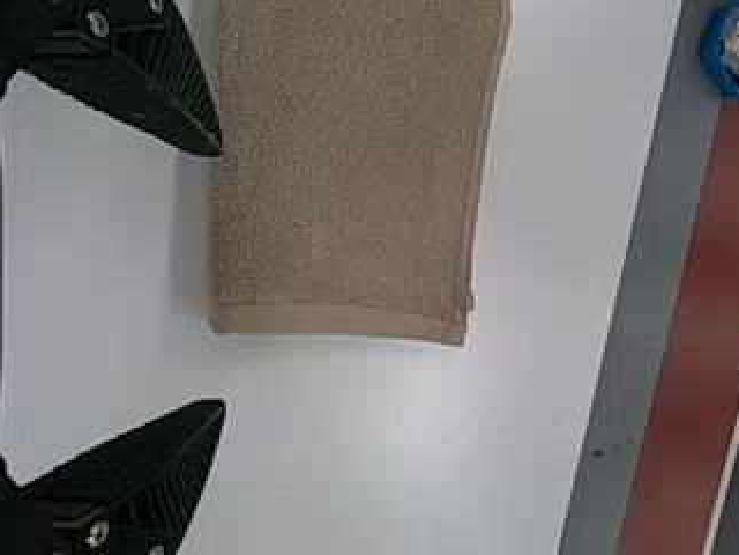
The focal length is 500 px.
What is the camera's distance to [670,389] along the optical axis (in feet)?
6.538

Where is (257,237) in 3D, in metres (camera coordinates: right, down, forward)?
(-0.053, -0.020, 0.249)

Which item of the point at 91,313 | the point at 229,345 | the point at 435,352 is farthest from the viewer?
the point at 435,352

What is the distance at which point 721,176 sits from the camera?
74.64 inches

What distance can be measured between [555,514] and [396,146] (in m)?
0.346

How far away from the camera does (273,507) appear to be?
29.6cm

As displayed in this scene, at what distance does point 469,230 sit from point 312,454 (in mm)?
166

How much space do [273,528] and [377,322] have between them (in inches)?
5.32

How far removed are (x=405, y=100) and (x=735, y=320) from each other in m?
2.563

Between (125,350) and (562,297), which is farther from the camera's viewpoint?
(562,297)

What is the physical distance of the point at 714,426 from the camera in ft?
7.445

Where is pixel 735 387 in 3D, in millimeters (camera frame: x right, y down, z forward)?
(1814, 546, 2300)

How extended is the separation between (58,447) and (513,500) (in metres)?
0.316

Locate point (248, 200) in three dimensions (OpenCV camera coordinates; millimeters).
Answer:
(-57, -37, 245)

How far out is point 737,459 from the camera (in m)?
2.461

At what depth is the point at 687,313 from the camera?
1.955 m

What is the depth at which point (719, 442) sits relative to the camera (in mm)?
2318

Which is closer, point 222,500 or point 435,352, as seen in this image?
point 222,500

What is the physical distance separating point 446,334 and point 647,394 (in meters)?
1.970

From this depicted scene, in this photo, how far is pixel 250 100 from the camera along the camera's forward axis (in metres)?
0.241

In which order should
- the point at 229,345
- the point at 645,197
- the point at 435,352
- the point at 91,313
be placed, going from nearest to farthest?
the point at 91,313
the point at 229,345
the point at 435,352
the point at 645,197

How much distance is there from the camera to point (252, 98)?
242mm

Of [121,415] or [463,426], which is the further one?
[463,426]
